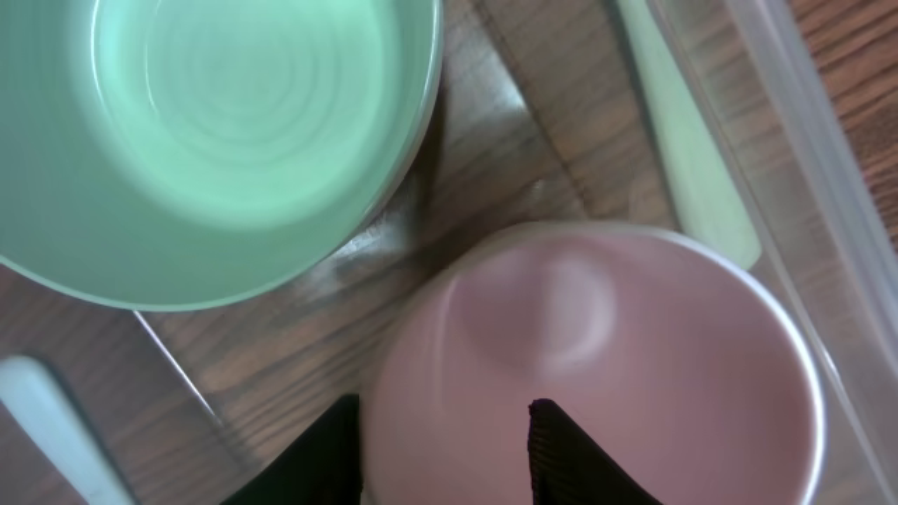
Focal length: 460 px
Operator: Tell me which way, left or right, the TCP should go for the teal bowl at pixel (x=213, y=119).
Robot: Easy: left.
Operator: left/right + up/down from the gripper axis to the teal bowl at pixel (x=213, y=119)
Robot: It's 2.8 in to the left and 1.9 in up.
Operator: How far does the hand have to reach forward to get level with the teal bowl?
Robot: It's 2.7 in.
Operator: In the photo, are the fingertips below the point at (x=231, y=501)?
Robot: No.
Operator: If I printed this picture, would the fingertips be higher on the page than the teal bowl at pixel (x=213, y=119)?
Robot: No.
